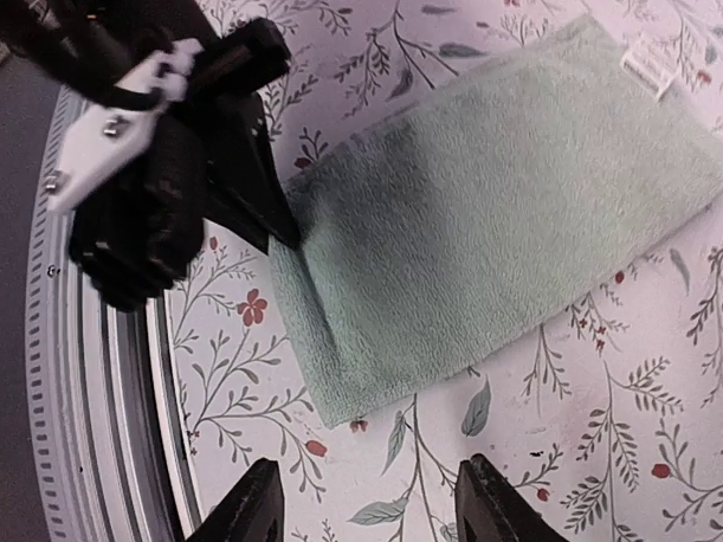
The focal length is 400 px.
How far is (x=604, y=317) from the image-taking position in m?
0.163

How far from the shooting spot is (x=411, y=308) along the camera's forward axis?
0.184m

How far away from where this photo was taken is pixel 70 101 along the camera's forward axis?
32.7 cm

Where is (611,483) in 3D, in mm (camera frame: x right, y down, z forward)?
(114, 97, 142)

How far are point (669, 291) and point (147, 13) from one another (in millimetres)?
256

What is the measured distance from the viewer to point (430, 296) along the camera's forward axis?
18.3cm

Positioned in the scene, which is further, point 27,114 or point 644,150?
point 27,114

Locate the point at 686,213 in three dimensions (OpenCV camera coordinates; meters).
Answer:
(0.168, -0.029, 0.160)

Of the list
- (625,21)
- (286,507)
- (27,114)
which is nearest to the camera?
(286,507)

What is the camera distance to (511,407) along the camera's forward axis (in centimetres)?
16.4

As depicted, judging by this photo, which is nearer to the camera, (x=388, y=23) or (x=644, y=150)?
(x=644, y=150)

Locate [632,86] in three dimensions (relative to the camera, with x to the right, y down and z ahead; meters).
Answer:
(0.161, -0.109, 0.185)

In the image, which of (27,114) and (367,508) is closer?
(367,508)

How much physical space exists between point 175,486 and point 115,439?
50mm

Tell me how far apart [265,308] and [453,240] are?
3.99 inches

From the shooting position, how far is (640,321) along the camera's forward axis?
157 mm

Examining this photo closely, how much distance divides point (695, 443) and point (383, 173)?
211mm

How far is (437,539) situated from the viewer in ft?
0.511

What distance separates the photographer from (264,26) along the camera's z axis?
0.410 feet

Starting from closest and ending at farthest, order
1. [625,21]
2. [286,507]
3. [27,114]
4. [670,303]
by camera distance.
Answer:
[670,303], [286,507], [625,21], [27,114]

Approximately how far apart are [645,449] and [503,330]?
0.092 meters

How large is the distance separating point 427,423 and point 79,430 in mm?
236

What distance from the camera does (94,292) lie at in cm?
24.4
